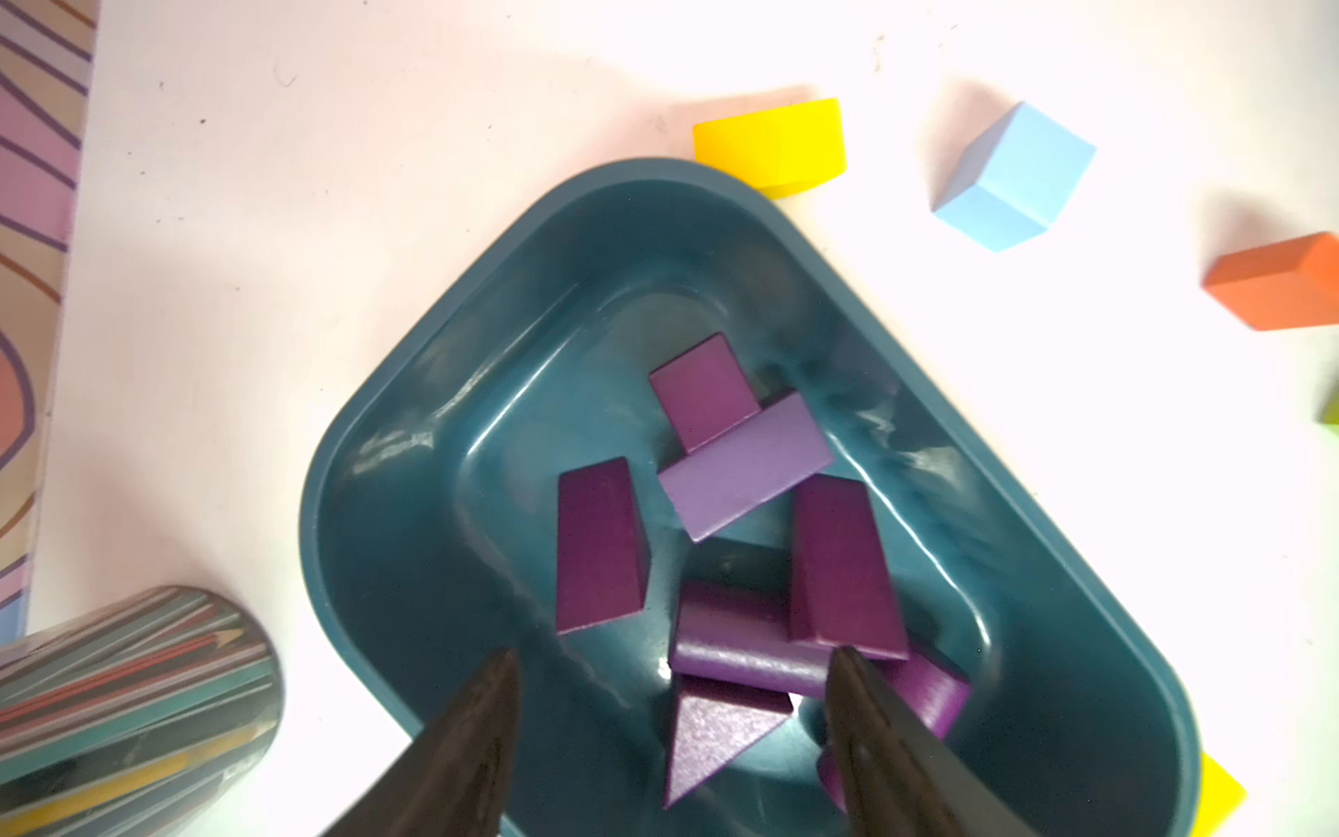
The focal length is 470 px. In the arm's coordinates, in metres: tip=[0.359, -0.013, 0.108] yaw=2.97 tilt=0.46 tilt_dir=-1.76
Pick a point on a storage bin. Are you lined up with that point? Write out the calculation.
Storage bin: at (390, 536)
Going straight down, the gripper lands at: (669, 542)
Gap right in the image ≈ -0.094 m
Gap up in the image ≈ 0.011 m
Image right, in the arm's axes = (cos(yaw), sin(yaw)) = (cos(2.97), sin(2.97)) = (-0.985, 0.171)
Image up, in the arm's axes = (-sin(yaw), cos(yaw)) = (-0.171, -0.985)
Move = gap right * image right + gap up * image up = -0.094 * (-0.985, 0.171) + 0.011 * (-0.171, -0.985) = (0.091, -0.027) m
New position = tip + move = (0.359, -0.013) + (0.091, -0.027) = (0.450, -0.040) m
Length of the move = sqrt(0.091^2 + (-0.027)^2) = 0.095 m
Lined up (within 0.02 m)? 0.095 >= 0.02, so no
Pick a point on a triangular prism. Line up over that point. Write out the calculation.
Triangular prism: at (713, 740)
Going straight down, the gripper lands at: (669, 542)
Gap right in the image ≈ 0.015 m
Gap up in the image ≈ -0.060 m
Image right, in the arm's axes = (cos(yaw), sin(yaw)) = (cos(2.97), sin(2.97)) = (-0.985, 0.171)
Image up, in the arm's axes = (-sin(yaw), cos(yaw)) = (-0.171, -0.985)
Move = gap right * image right + gap up * image up = 0.015 * (-0.985, 0.171) + (-0.060) * (-0.171, -0.985) = (-0.005, 0.062) m
New position = tip + move = (0.359, -0.013) + (-0.005, 0.062) = (0.354, 0.049) m
Length of the move = sqrt((-0.005)^2 + 0.062^2) = 0.062 m
Lined up before moving (within 0.02 m)? 0.062 >= 0.02, so no
